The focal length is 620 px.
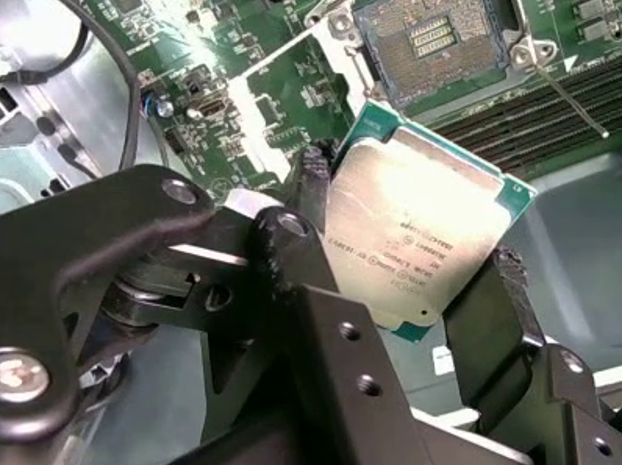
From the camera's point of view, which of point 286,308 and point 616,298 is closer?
point 286,308

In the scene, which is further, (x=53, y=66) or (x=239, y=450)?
(x=53, y=66)

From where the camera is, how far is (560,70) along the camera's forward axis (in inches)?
11.48

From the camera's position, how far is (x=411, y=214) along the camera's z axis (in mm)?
142

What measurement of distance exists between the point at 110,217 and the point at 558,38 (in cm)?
25.5

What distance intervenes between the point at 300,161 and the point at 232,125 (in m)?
0.18

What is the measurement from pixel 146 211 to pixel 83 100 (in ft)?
0.87

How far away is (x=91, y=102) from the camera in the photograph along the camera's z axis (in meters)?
0.34

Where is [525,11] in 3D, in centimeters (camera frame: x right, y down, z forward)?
(9.8, -10.0, 27.9)

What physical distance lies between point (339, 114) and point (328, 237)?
0.585 ft

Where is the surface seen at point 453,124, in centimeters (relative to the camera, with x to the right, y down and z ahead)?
(7.2, -5.4, 30.9)

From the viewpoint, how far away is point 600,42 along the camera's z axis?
0.28 m

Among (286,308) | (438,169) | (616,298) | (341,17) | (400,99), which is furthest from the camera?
(400,99)

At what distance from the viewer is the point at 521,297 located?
137mm

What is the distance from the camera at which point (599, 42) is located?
283 mm

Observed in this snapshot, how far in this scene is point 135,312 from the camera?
10.4cm

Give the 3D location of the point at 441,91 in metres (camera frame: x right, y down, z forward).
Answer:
(0.064, -0.069, 0.301)

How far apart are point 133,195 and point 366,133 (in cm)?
5.9

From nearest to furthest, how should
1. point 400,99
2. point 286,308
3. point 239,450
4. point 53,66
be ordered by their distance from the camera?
point 239,450
point 286,308
point 400,99
point 53,66

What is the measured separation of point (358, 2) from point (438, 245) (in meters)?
0.17

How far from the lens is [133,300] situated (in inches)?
4.10

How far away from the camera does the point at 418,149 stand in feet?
0.45

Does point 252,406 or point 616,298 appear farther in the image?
point 616,298
